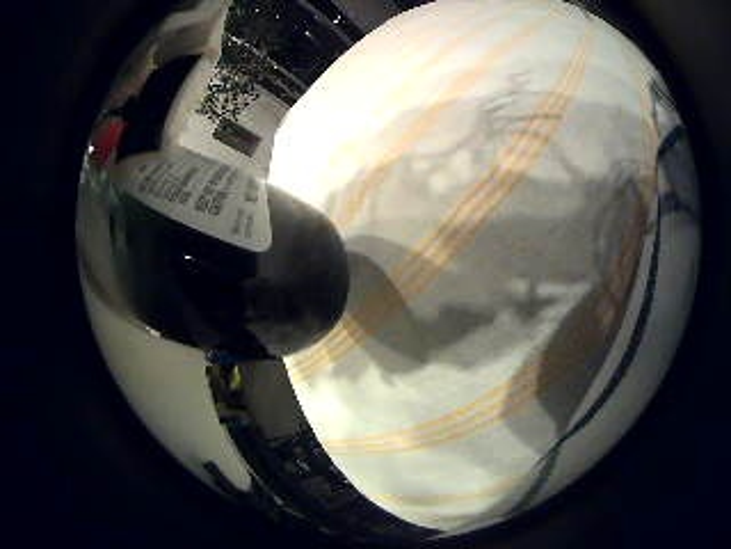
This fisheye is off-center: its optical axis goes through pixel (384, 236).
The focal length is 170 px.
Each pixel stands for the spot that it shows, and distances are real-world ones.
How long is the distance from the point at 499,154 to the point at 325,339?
0.14m

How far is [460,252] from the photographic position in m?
0.07

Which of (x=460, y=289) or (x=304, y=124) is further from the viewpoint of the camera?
(x=304, y=124)

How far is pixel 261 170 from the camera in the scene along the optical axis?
2294mm

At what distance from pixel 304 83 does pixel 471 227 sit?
3412 mm

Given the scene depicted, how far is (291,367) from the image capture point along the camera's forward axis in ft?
0.33

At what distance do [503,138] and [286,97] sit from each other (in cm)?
309.6

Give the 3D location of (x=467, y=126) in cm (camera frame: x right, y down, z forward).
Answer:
(4.3, -5.5, 8.3)

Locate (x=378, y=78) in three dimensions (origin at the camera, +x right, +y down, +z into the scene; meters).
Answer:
(-0.016, -0.188, 0.180)

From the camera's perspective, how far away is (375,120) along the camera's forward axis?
138mm

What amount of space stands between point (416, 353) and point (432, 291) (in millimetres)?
28

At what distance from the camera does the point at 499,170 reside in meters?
0.07

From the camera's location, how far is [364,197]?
110mm

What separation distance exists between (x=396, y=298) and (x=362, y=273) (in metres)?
0.03

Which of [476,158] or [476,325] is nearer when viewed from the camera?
[476,325]

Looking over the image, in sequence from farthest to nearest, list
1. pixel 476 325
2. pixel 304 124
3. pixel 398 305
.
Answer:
pixel 304 124 > pixel 398 305 > pixel 476 325

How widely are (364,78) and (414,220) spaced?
0.847 feet

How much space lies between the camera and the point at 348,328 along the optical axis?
0.09 metres

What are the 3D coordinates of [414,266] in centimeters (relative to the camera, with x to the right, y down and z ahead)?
(1.1, 1.9, 7.6)

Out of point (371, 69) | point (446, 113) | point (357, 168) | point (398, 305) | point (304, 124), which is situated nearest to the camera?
point (398, 305)

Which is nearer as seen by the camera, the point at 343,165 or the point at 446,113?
the point at 446,113

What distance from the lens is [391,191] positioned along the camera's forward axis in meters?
0.10

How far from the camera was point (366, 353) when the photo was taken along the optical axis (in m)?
0.07
